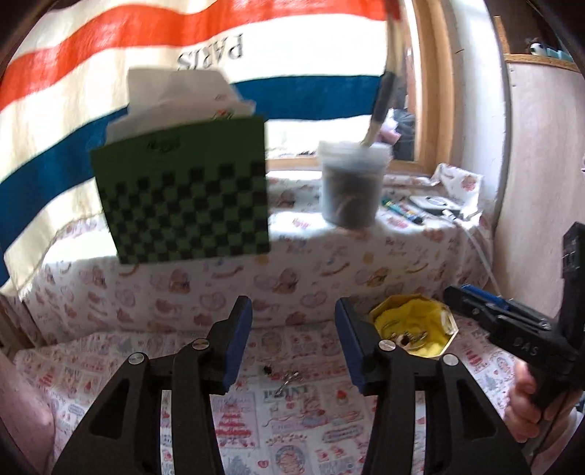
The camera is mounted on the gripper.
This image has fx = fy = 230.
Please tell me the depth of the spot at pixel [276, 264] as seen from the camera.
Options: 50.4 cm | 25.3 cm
25.3 cm
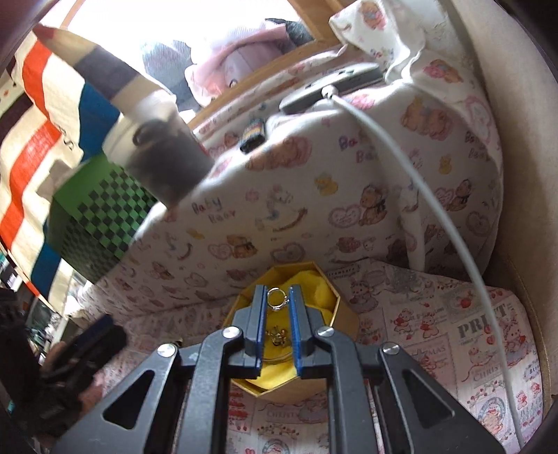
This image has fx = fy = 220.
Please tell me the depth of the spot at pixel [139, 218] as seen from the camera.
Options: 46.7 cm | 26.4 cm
26.4 cm
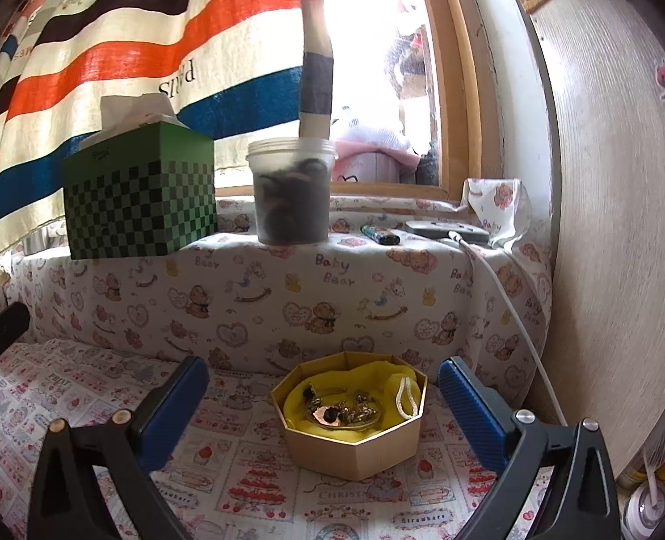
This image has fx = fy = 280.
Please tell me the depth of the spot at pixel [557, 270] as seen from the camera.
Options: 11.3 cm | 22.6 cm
22.6 cm
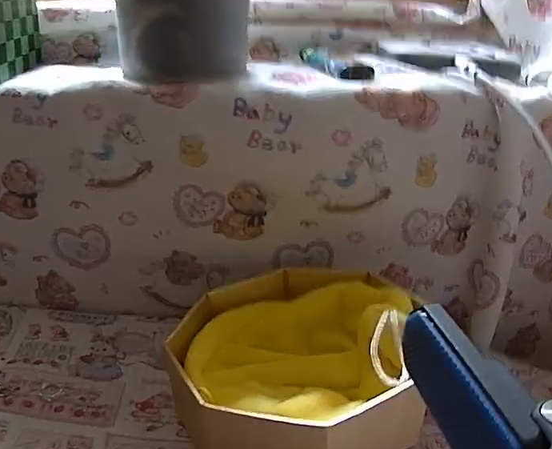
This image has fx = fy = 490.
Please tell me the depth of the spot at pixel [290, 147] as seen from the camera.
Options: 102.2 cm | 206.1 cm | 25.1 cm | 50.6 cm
25.1 cm
